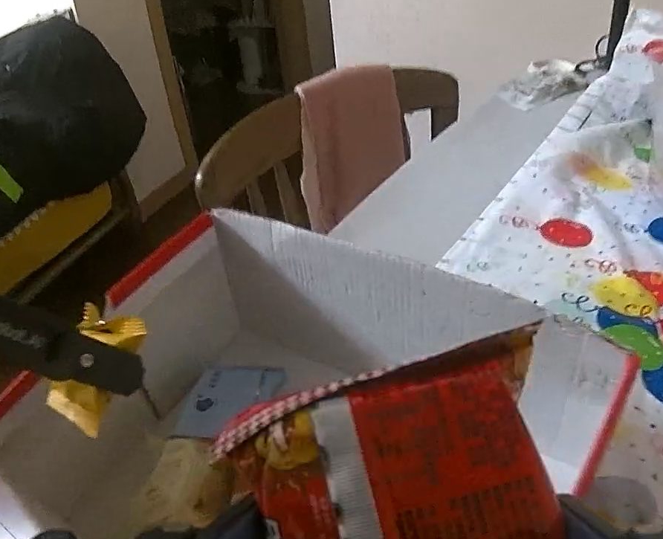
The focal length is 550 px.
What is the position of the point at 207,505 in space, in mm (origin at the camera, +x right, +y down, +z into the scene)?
(-72, 126, 282)

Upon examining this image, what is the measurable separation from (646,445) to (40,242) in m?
1.74

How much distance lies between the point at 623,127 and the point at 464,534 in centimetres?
64.3

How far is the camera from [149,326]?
0.34 meters

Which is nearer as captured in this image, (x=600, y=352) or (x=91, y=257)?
(x=600, y=352)

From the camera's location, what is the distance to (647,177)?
0.54 meters

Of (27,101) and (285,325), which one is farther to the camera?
(27,101)

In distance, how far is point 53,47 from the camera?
150.4 cm

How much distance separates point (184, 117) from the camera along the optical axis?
2161 millimetres

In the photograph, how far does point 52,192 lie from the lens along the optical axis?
1.57m

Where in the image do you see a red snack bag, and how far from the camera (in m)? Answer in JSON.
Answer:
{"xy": [427, 505], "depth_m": 0.109}

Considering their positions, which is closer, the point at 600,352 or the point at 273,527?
the point at 273,527

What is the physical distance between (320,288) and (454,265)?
15.2 centimetres

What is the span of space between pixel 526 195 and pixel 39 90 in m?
1.55

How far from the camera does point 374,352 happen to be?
34.4 centimetres

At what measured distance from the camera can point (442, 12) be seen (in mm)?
1007

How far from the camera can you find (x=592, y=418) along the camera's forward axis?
0.852 ft

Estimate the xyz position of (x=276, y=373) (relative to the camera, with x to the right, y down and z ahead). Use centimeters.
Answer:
(-3.8, 6.8, 36.5)
